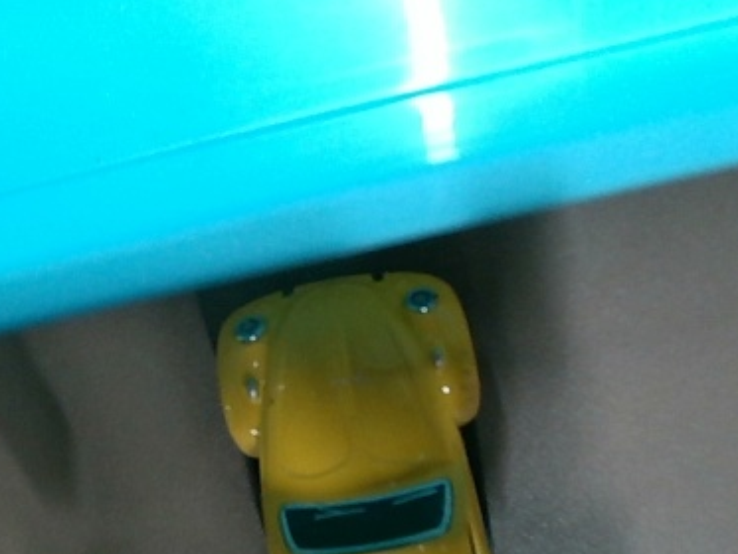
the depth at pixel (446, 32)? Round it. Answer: ~15 centimeters.
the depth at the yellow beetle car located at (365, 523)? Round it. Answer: ~14 centimeters.
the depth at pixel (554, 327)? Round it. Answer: ~16 centimeters.
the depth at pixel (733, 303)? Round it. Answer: ~16 centimeters.
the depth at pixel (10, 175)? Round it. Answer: ~15 centimeters.
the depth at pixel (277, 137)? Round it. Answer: ~15 centimeters.
